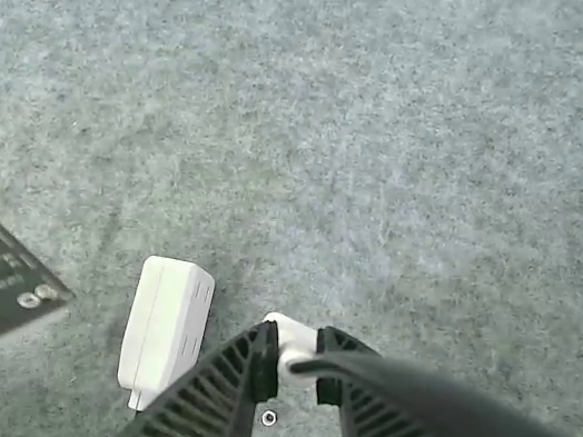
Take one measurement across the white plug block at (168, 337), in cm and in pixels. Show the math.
True size ≈ 3.0 cm
Opposite edges: (127, 326), (200, 346)
Apparent size = √((200 - 127)² + (346 - 326)²) = 76 px
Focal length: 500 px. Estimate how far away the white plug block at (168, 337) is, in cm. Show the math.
Distance = focal length × true size / apparent size = 500 × 3.0 / 76 = 19.7 cm
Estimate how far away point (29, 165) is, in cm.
24.6
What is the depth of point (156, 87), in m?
0.253
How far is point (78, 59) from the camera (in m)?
0.263
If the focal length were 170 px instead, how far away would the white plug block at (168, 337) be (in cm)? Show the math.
Distance = focal length × true size / apparent size = 170 × 3.0 / 76 = 6.7 cm
